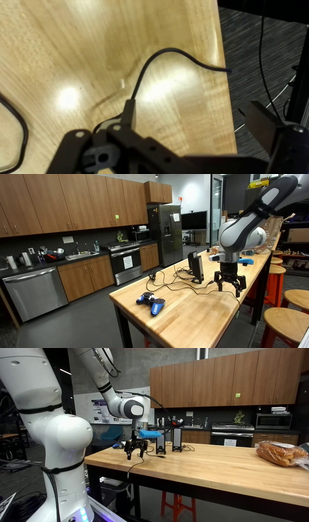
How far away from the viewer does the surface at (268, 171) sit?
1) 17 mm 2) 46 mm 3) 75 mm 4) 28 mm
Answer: 3
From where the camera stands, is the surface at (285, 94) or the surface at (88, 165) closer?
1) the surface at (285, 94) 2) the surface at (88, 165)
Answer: 2
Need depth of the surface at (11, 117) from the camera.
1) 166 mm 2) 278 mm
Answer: 1
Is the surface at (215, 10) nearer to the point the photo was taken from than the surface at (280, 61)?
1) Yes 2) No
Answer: 1
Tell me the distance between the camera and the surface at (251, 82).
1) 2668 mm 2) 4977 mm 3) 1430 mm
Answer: 3
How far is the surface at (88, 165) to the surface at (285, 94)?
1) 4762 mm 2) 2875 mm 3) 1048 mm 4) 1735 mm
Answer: 4
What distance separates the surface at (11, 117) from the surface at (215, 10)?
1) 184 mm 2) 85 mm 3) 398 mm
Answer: 1
